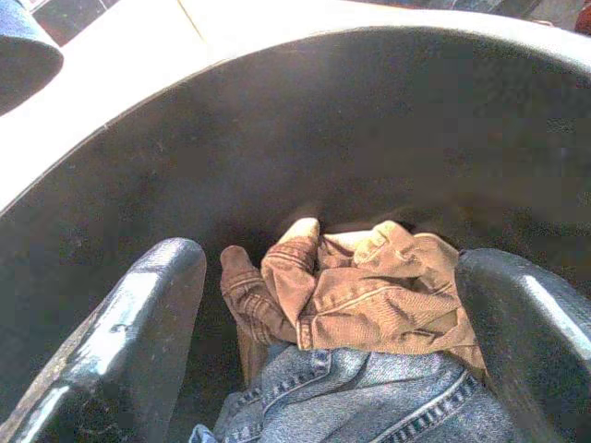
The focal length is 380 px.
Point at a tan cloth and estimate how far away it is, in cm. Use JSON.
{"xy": [380, 294], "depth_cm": 23.3}
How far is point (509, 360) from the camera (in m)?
0.08
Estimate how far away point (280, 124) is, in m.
0.21
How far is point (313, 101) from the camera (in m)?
0.20
